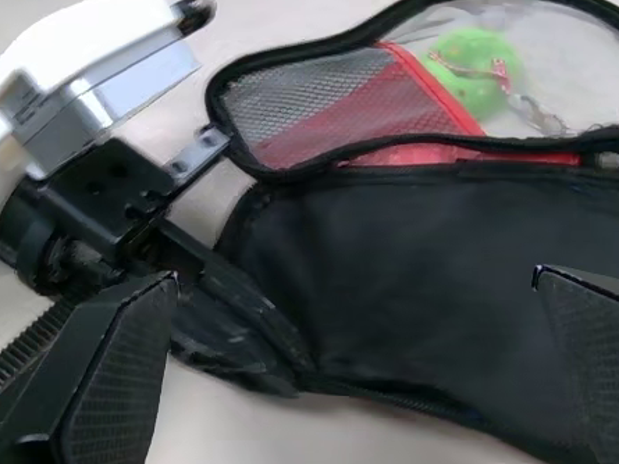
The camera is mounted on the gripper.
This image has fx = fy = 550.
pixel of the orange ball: no orange ball visible
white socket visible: nope
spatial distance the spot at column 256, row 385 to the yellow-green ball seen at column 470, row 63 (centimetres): 26
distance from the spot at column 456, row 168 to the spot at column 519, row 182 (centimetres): 3
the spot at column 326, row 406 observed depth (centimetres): 20
